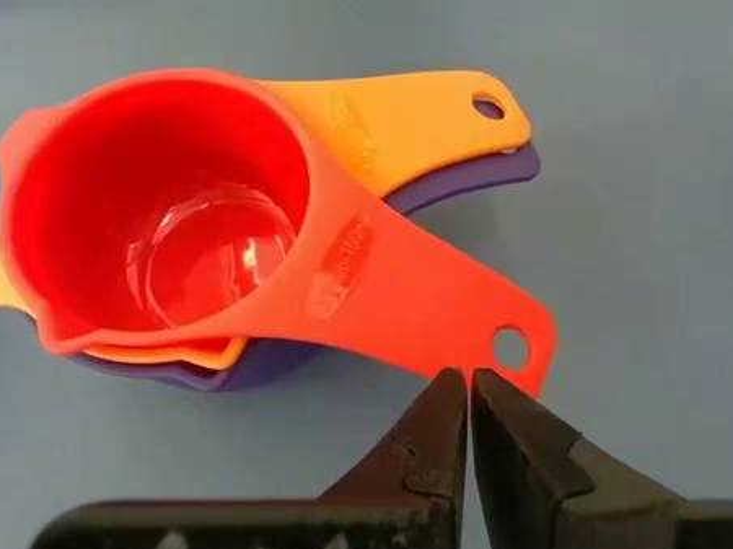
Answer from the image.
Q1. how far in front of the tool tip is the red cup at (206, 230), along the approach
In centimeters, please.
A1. Around 5.4cm.

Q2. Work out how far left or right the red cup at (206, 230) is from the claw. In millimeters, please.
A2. 73mm left.

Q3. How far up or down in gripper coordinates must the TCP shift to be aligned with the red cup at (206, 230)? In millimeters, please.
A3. 22mm up.

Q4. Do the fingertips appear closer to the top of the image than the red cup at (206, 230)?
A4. No.

